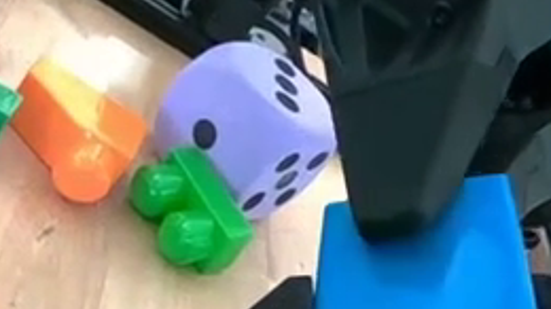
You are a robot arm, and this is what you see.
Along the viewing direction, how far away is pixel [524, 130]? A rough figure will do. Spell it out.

sixteen centimetres

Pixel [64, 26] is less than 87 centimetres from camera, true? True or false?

true

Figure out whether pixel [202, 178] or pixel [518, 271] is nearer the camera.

pixel [518, 271]

